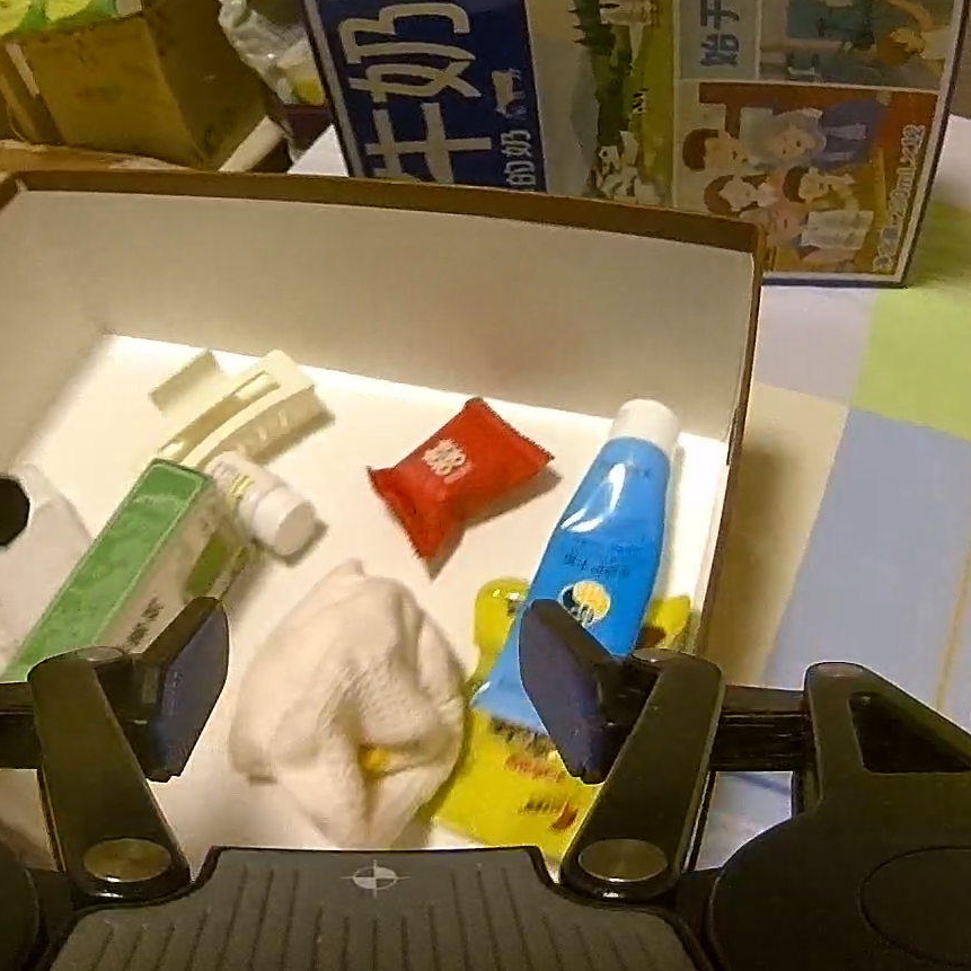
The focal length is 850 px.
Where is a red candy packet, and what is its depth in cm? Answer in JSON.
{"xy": [478, 456], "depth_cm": 33.5}
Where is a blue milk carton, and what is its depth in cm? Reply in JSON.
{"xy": [711, 3], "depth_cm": 28.3}
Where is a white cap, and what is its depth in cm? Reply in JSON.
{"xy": [647, 421], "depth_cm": 32.1}
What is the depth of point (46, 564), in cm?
37.2
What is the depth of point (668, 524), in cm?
32.0
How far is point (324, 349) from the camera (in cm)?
39.9
